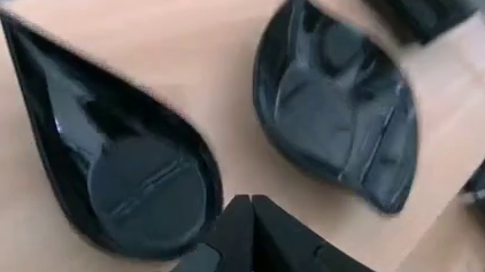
Left/right direction to push the teardrop plate near <107, 158> to the rounded plate near <337, 101>: right.
Toward the rounded plate near <337, 101>, the teardrop plate near <107, 158> must move in the image in this vertical direction: up.
